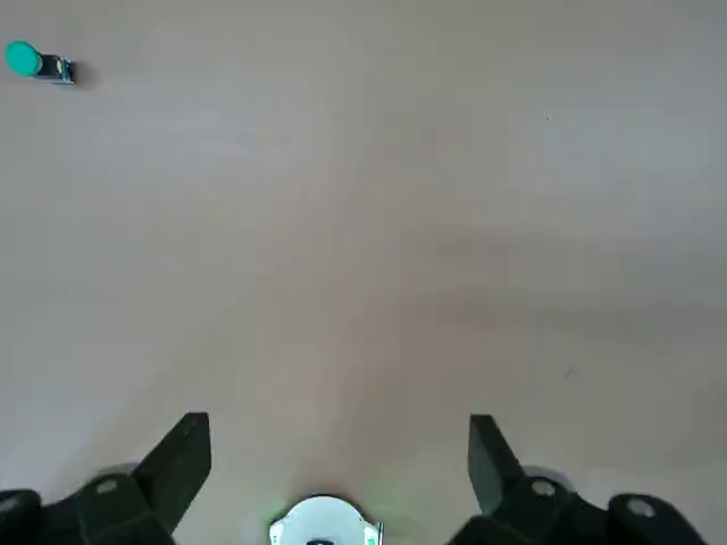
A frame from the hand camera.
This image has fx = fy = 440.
(1) how far away is pixel x=248, y=39 from pixel x=427, y=426
Give it in centimetres.
Solution: approximately 64.5 cm
(2) Depth comparison between pixel x=696, y=429 and pixel x=641, y=107: which is farther?
Solution: pixel x=696, y=429
(3) depth of pixel x=97, y=102
Give it in centimetres.
Solution: approximately 61.7 cm
(4) Verify: pixel x=427, y=426 has smaller depth from the camera than pixel x=248, y=39.
Solution: no
(5) What's the depth of pixel x=109, y=500 in this frame? Give it in centimetres.
Solution: approximately 9.2 cm
